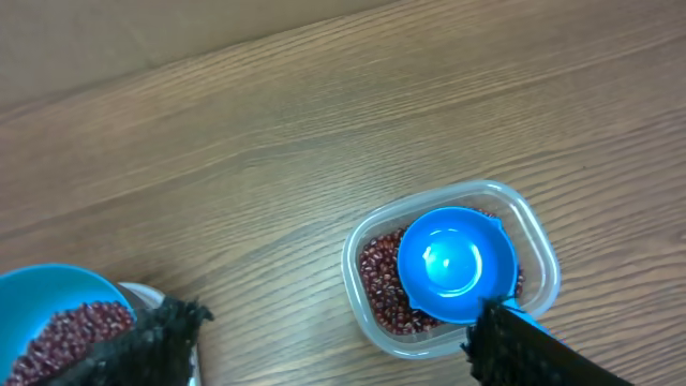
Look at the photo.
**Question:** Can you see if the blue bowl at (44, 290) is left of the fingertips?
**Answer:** yes

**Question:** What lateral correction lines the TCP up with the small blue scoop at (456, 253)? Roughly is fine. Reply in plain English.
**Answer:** Laterally, the small blue scoop at (456, 253) lies away from the gripper tips by 10 centimeters right.

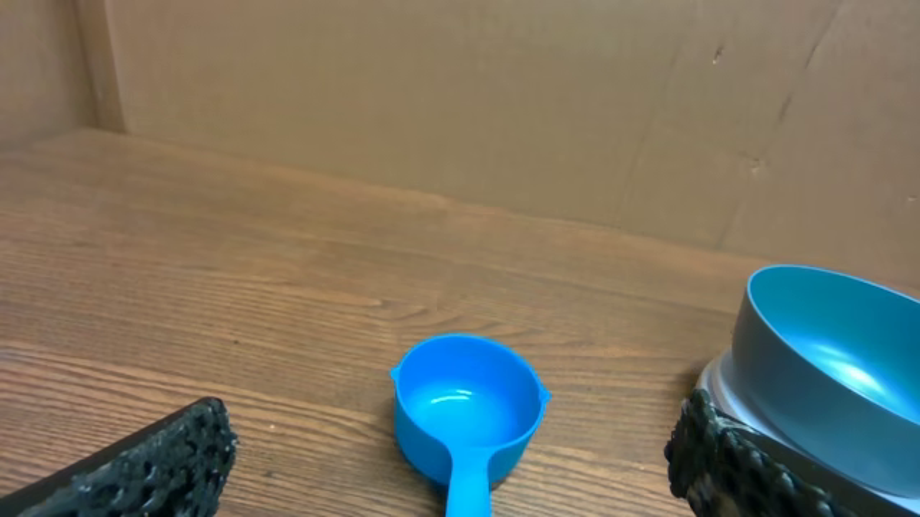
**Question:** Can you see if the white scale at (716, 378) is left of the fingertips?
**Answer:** no

